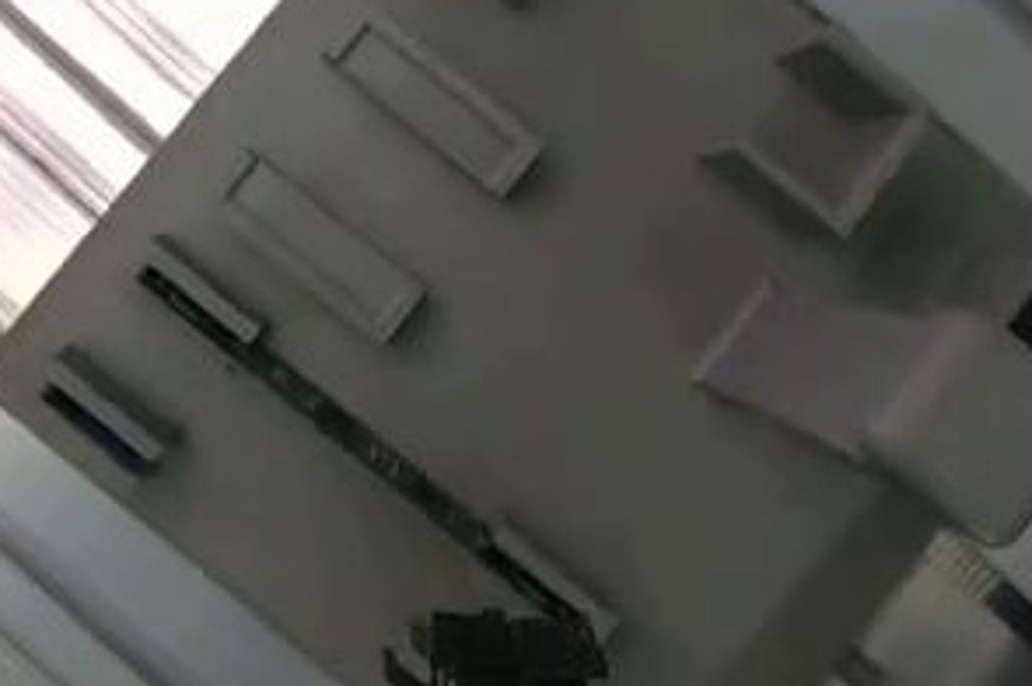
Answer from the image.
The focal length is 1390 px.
The fixture plate at (638, 299): how wide (cm)?
=> 21.7 centimeters.
How far away does the fixture plate at (638, 299) sit from the point where this was shot (cm)?
=> 35.3 centimeters.
